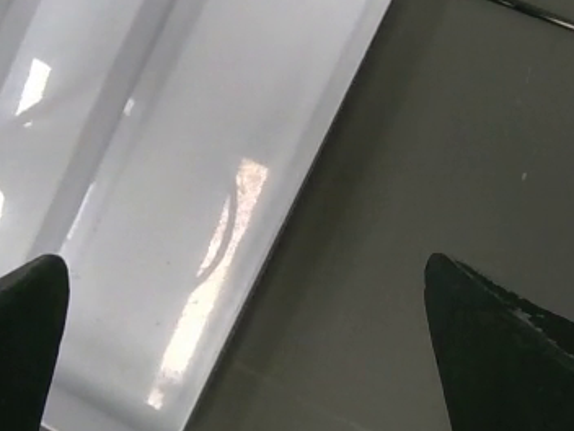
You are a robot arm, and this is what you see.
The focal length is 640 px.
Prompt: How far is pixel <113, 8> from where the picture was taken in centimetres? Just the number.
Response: 31.9

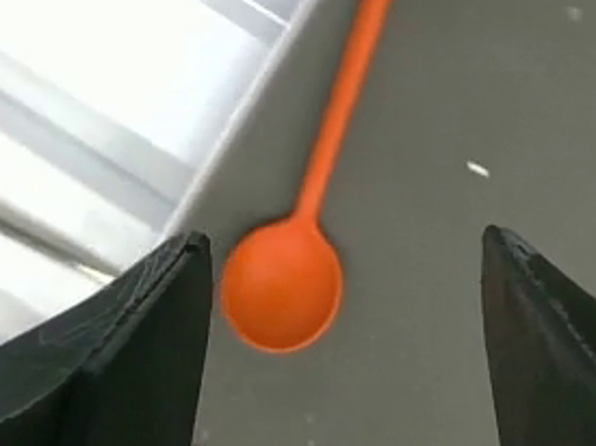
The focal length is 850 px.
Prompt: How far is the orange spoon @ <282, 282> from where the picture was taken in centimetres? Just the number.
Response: 30.6

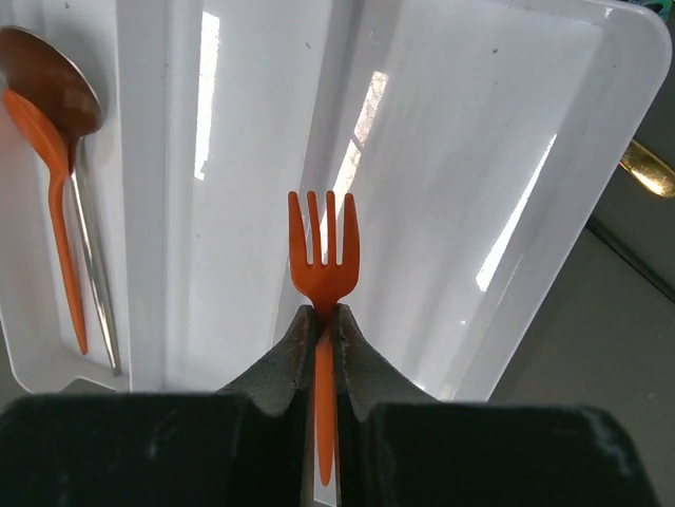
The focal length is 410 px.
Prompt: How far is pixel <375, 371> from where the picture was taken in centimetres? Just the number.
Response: 8.7

